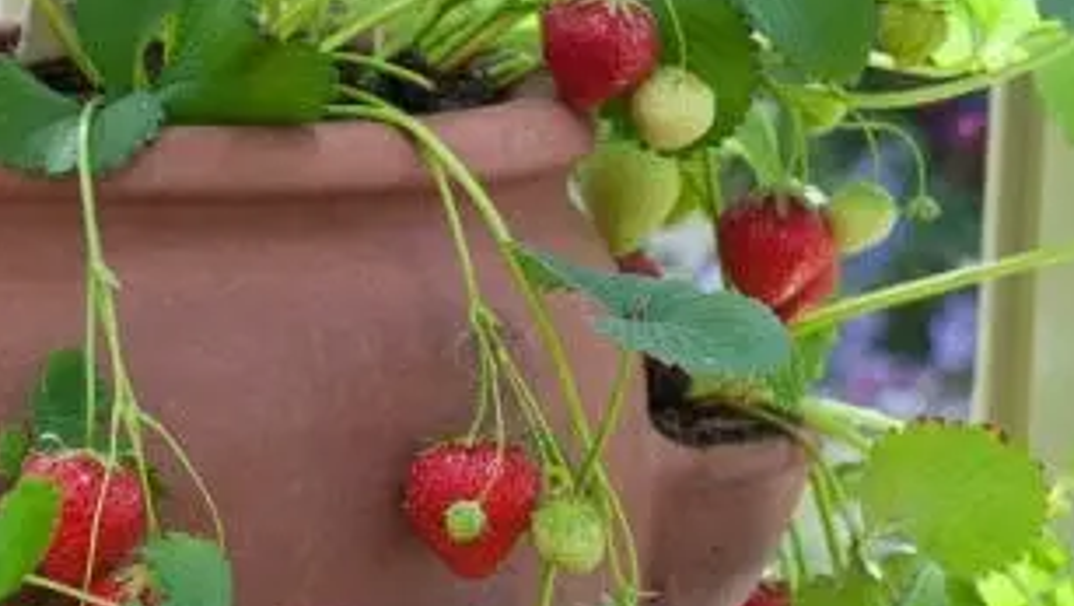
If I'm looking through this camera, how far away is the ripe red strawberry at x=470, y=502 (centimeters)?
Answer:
That's 106.5 centimeters.
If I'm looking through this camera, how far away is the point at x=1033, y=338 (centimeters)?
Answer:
That's 159.8 centimeters.
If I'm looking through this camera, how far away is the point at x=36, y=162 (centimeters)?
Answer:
That's 108.2 centimeters.
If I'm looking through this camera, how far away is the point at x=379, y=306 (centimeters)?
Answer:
That's 110.1 centimeters.
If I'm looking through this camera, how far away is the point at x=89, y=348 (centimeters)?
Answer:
That's 105.4 centimeters.
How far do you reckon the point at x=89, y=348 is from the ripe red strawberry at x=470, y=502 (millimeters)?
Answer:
It's about 100 millimeters.
